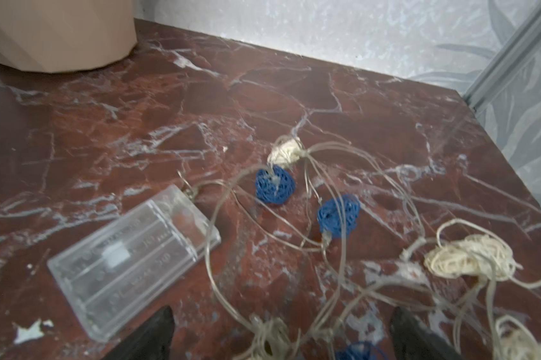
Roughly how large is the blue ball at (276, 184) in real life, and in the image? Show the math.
Real span: about 3.2 cm
Endpoints: (255, 182), (294, 186)
Span in pixels = sqrt((294 - 255)^2 + (186 - 182)^2) = 39 px
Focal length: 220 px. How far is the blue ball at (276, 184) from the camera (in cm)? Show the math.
Depth = focal length * real span / span in pixels = 220 * 3.2 / 39 = 18.1 cm
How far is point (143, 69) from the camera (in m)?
0.27
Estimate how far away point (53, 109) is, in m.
0.21
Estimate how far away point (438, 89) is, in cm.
36.7
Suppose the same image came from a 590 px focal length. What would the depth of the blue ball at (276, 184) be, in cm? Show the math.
Depth = focal length * real span / span in pixels = 590 * 3.2 / 39 = 48.4 cm
